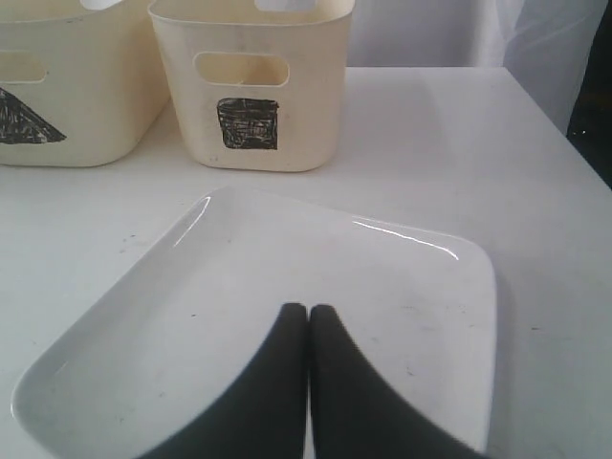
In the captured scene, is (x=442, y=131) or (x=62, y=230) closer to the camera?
(x=62, y=230)

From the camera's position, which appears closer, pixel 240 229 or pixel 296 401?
pixel 296 401

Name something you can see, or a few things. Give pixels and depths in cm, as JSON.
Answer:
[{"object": "white plate", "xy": [336, 258], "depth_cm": 37.0}]

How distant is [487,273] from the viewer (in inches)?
13.14

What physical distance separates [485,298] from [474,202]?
0.438 feet

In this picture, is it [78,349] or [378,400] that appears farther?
[78,349]

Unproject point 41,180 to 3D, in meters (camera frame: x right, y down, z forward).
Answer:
(-0.258, -0.027, 0.467)

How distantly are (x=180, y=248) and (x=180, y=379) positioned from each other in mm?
120

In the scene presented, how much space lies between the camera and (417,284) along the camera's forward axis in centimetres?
34.6

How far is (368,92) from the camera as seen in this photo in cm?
64.5

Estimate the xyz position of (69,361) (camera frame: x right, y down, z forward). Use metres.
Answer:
(-0.145, 0.095, 0.293)

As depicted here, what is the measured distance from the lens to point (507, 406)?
0.891ft

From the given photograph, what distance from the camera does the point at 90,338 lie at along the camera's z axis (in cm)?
30.5

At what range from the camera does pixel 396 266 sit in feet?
1.185

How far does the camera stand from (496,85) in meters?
0.664

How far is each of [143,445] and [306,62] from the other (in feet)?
0.952

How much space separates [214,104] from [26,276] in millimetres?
203

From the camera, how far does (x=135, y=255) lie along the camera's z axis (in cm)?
37.6
